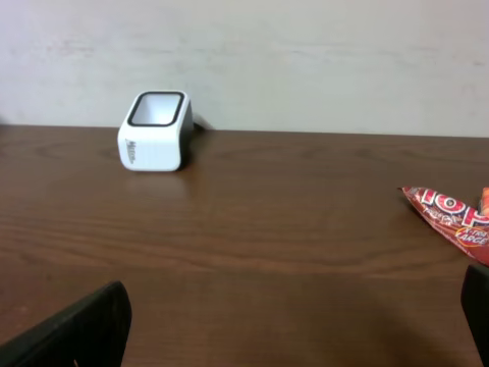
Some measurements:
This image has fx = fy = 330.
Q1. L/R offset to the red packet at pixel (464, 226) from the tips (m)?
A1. Something like 0.189 meters to the right.

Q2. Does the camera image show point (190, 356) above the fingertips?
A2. No.

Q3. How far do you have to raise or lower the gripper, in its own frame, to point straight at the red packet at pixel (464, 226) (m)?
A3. It's 0.118 meters down.

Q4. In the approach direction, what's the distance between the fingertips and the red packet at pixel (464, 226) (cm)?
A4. Something like 23.0 centimeters.

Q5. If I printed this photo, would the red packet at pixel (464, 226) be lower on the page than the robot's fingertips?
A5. No.

